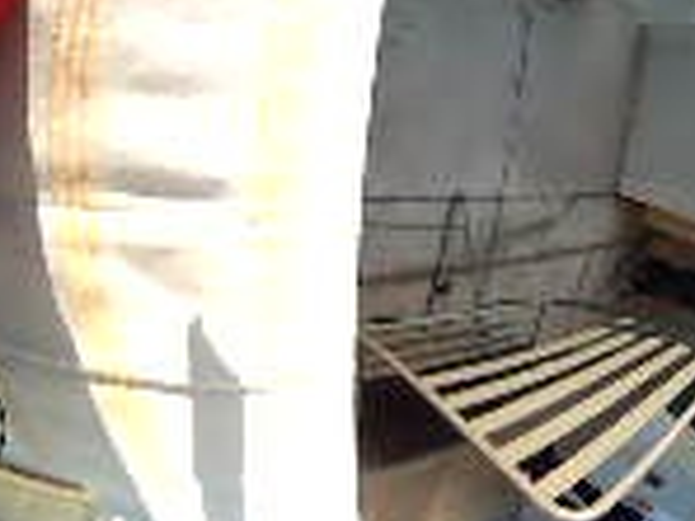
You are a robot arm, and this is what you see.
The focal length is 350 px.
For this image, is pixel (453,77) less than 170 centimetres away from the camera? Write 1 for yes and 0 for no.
1
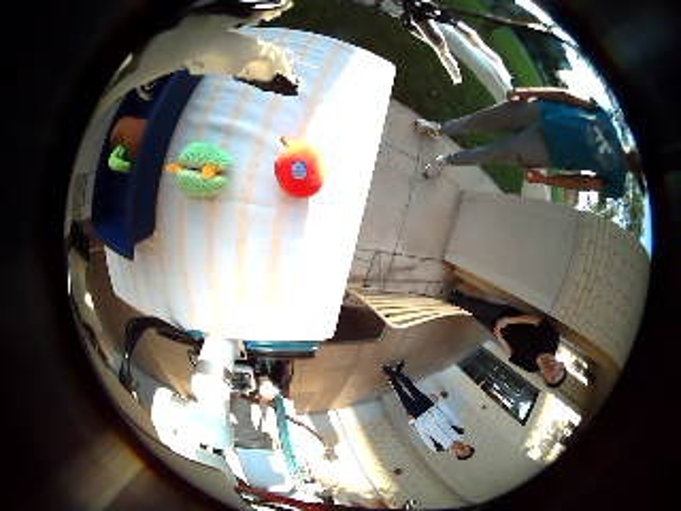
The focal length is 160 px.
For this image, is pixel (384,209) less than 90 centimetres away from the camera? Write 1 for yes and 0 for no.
0
